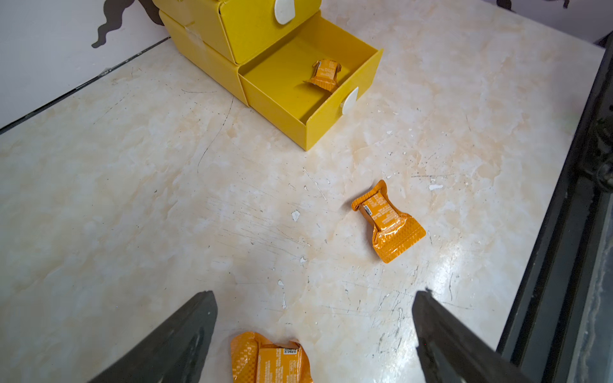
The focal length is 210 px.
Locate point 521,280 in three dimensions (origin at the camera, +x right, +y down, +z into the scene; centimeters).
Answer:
(25.3, 10.8, 25.4)

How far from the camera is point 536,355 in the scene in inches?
8.64

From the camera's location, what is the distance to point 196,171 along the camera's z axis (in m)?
0.314

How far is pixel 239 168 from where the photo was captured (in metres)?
0.316

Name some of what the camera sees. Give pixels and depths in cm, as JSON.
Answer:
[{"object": "bench", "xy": [132, 215], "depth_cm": 28.7}]

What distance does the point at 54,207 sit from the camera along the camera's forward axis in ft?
0.957

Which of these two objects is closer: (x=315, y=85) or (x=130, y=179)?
(x=130, y=179)

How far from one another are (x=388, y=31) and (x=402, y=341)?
0.507m

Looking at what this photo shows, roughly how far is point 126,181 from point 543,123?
0.653 m

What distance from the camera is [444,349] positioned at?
74 mm

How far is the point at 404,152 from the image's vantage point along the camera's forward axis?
326 millimetres

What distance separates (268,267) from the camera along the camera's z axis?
0.260 m

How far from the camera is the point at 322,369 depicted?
8.65 inches

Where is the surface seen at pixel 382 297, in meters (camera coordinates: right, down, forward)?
(0.085, 0.123, 0.246)

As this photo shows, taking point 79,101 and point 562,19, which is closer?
point 79,101

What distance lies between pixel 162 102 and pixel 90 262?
24.5 centimetres

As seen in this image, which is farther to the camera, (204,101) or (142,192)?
(204,101)

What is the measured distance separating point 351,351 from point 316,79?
35.5 cm
